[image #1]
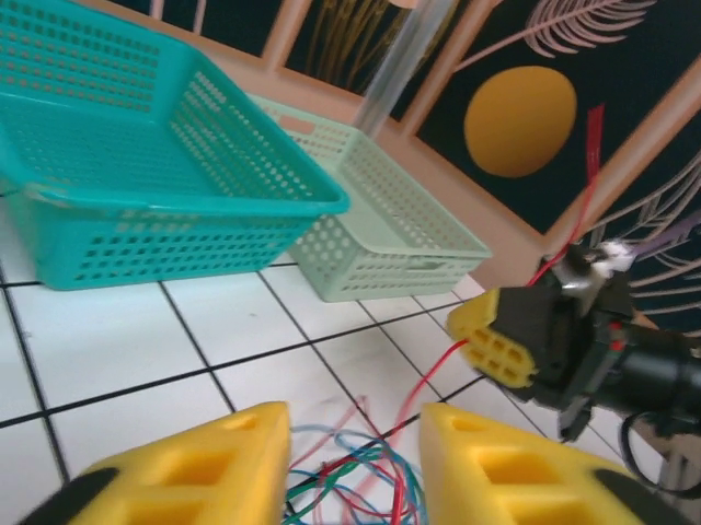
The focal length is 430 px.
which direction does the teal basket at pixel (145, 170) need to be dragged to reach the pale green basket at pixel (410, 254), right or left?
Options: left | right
right
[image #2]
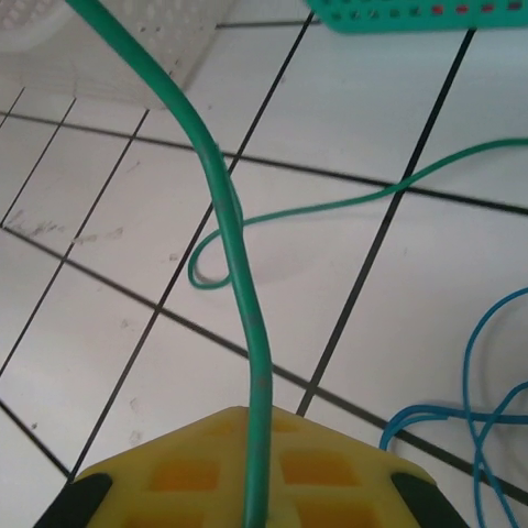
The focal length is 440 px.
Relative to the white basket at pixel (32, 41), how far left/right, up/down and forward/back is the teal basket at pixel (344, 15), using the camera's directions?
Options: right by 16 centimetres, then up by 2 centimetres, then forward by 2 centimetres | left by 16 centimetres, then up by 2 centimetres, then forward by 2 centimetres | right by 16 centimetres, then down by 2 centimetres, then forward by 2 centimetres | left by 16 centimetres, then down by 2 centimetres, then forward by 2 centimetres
right by 16 centimetres, then up by 2 centimetres, then forward by 2 centimetres
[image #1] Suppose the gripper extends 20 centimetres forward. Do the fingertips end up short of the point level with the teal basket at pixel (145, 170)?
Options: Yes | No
Yes
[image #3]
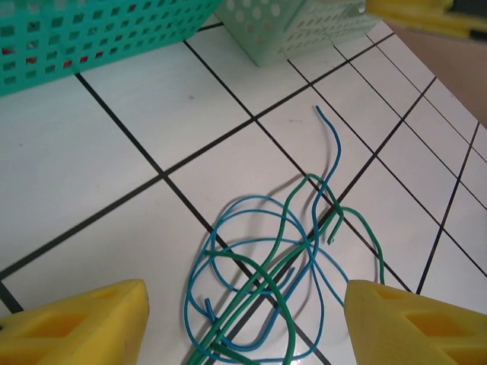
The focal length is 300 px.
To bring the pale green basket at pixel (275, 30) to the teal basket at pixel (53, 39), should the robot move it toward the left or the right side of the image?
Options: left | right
left
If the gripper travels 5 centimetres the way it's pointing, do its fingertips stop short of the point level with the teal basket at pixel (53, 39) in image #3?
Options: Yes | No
Yes
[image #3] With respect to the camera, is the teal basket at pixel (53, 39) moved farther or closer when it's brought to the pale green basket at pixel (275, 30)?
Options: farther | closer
farther
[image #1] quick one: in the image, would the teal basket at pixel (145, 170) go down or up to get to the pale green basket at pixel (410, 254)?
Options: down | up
down
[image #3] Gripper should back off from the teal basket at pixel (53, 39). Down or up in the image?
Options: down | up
down
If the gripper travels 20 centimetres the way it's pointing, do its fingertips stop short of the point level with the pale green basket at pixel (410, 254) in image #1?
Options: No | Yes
Yes
